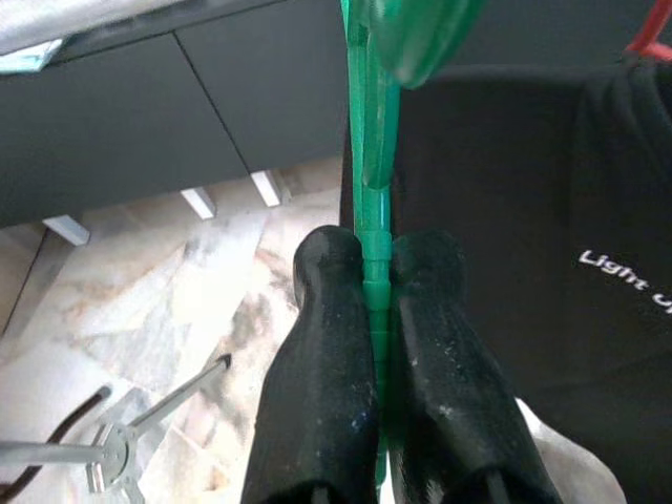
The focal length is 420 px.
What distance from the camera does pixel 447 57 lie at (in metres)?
0.063

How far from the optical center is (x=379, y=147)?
0.078 metres

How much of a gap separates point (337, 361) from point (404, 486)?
0.024m

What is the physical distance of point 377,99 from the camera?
0.072 meters

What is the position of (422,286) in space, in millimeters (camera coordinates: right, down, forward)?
(16, 6, 79)

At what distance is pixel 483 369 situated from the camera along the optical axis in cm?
6.1

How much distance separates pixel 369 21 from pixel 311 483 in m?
0.067

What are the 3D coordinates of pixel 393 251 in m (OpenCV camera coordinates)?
(0.012, 0.000, 0.091)

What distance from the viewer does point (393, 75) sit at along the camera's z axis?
6.9 cm

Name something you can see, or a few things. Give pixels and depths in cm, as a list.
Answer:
- green plastic strip (370, 211): 8.8 cm

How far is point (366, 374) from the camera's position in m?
0.061

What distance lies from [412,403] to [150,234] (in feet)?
3.267

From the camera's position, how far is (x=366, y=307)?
85 mm

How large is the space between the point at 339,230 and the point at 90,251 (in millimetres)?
1034

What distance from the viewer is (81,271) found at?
0.949 m
